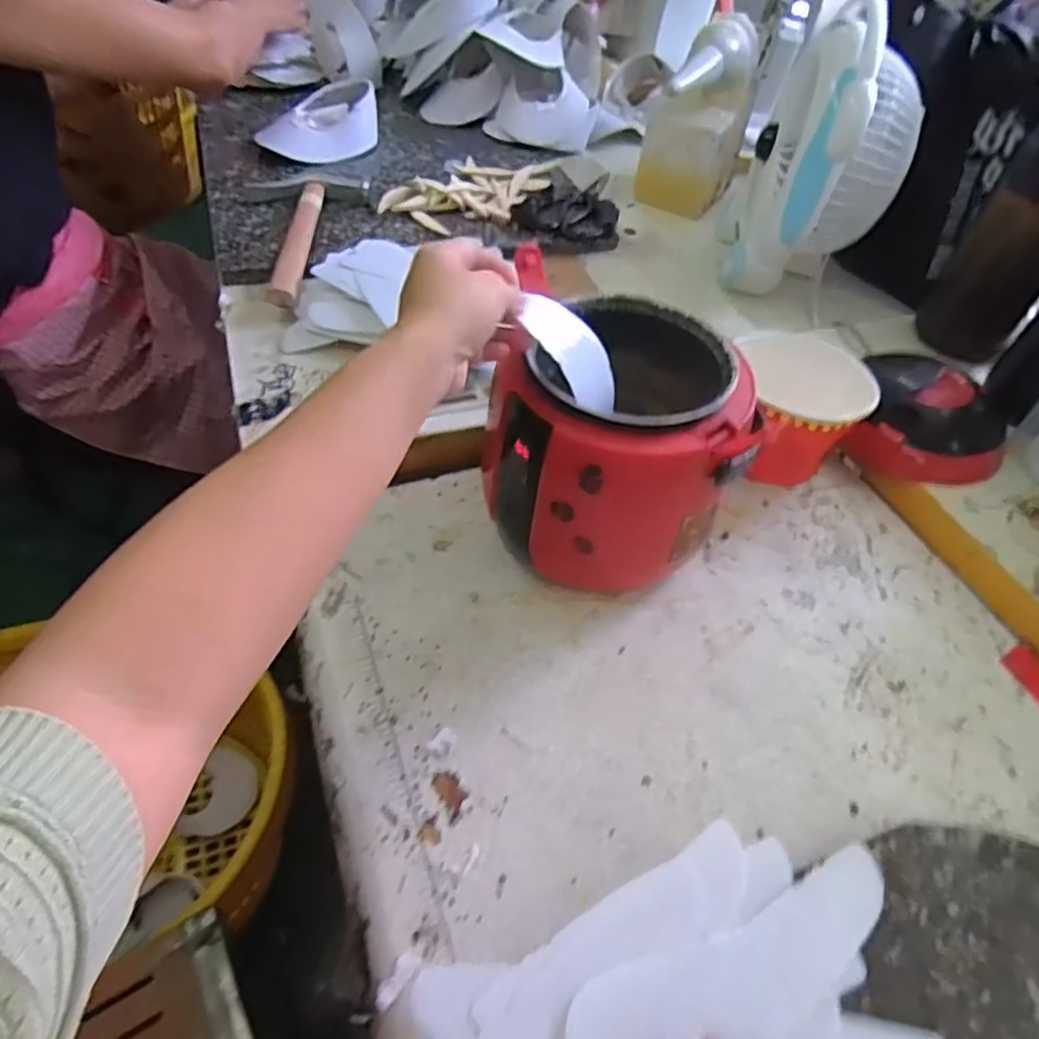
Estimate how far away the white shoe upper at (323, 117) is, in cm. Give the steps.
Endpoints: (254, 140), (377, 113)
Real span ~ 16.9 cm
Apparent span = sqrt((377 - 254)**2 + (140 - 113)**2) = 126 px
Focal length ~ 680 px
Distance = focal length * real span / apparent span = 680 * 16.9 / 126 = 91.2 cm
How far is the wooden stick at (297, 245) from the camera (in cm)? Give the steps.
Endpoints: (314, 182), (278, 306)
Real span ~ 13.9 cm
Apparent span = sqrt((314 - 278)**2 + (306 - 182)**2) = 129 px
Distance = focal length * real span / apparent span = 680 * 13.9 / 129 = 73.3 cm
